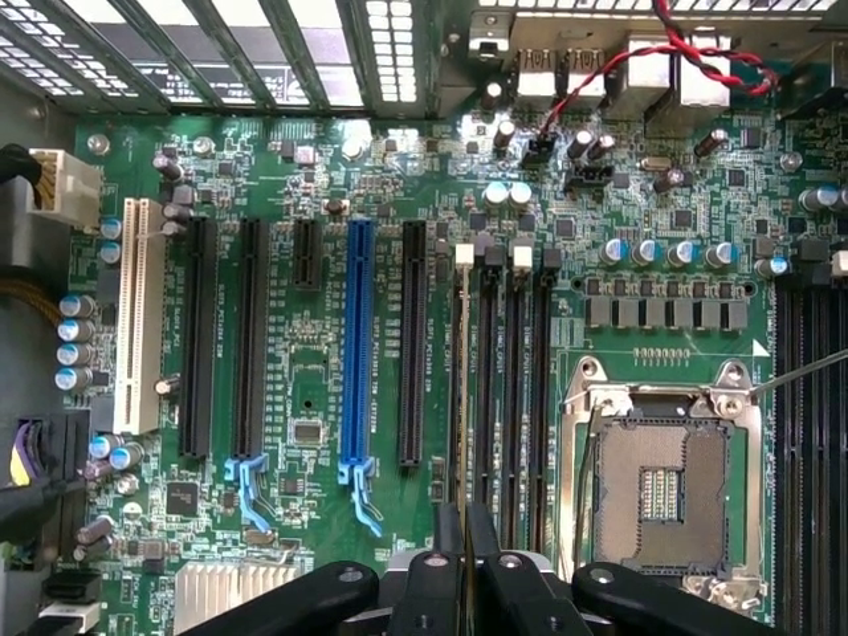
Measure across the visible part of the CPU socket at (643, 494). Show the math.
Physical size ≈ 4.9 cm
Endpoints: (595, 493), (723, 498)
Size in pixels = √((723 - 595)² + (498 - 493)²) = 128 px
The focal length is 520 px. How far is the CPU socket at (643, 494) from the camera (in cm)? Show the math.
Depth = focal length · physical size / size in pixels = 520 · 4.9 / 128 = 19.9 cm
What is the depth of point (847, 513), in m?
0.194
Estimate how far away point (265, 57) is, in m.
0.167
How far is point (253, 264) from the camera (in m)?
0.200
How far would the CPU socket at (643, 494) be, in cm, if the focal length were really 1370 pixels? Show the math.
Depth = focal length · physical size / size in pixels = 1370 · 4.9 / 128 = 52.4 cm
